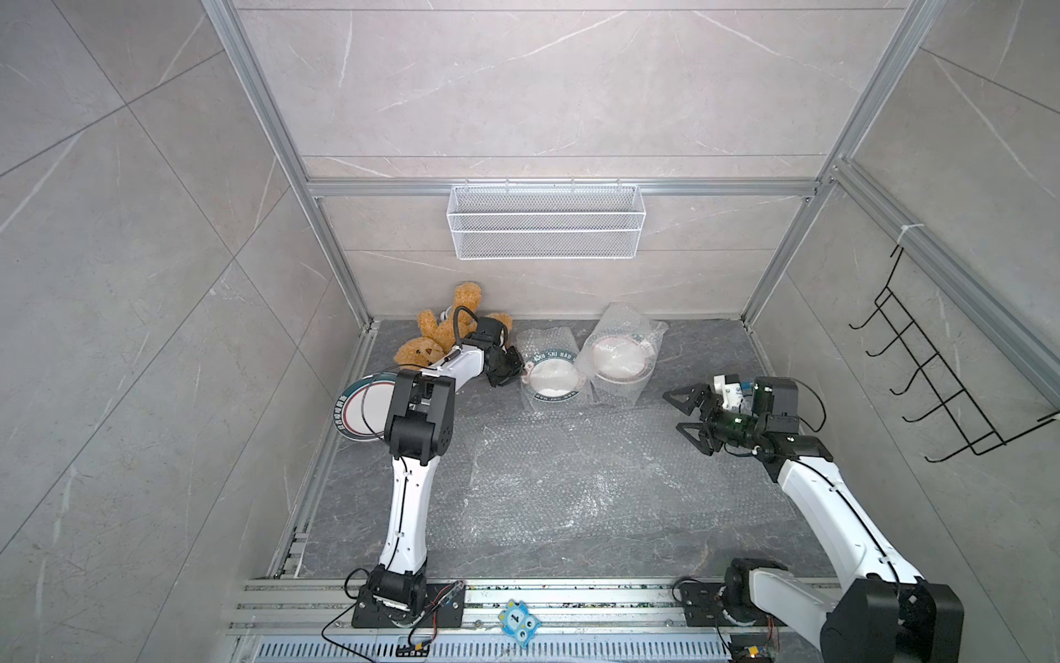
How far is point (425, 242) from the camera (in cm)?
105.9
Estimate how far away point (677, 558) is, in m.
0.811
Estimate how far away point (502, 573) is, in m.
0.791
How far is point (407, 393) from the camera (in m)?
0.636
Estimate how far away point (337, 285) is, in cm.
112.2
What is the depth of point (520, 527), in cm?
83.6
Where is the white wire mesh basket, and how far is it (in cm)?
(486, 227), 101.8 cm
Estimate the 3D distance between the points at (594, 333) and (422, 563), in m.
0.719
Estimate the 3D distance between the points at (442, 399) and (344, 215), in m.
0.652
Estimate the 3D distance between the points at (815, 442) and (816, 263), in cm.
58.8
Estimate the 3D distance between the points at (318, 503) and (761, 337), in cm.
127.9
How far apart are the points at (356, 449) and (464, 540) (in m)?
0.349
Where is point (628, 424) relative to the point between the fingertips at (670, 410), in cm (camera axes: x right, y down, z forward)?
-4.6, 5.8, 17.4
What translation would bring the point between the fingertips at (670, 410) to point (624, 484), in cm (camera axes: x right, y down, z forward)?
-7.6, 17.6, 8.1
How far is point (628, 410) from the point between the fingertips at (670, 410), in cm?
21.1
